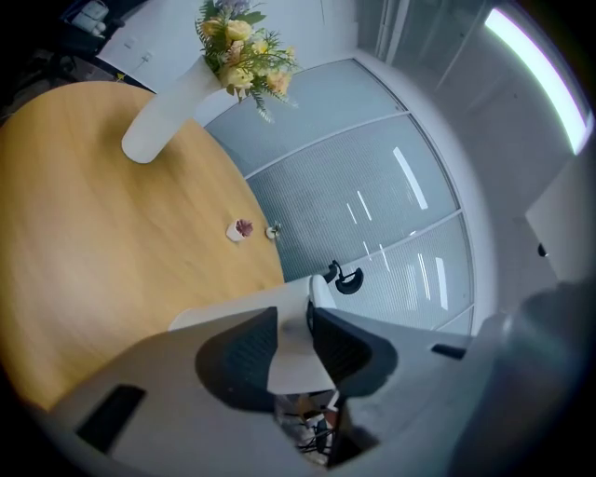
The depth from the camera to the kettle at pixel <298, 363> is 10.5 cm.
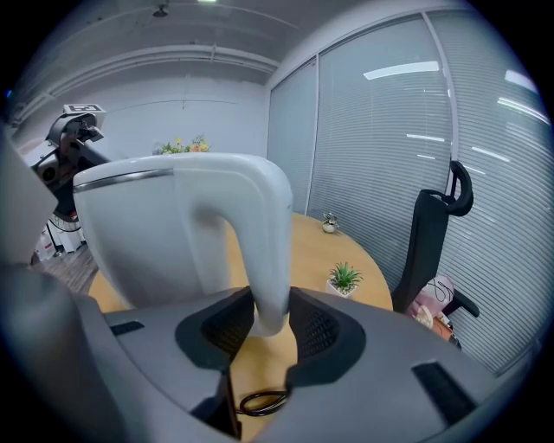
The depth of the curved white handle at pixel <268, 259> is 8.4 cm.
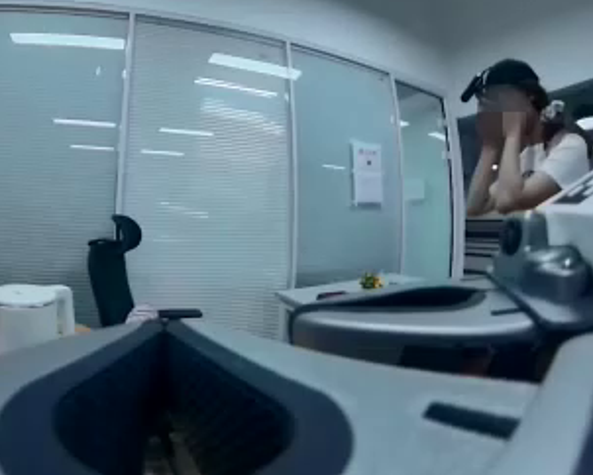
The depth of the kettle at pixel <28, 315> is 36.7 cm.
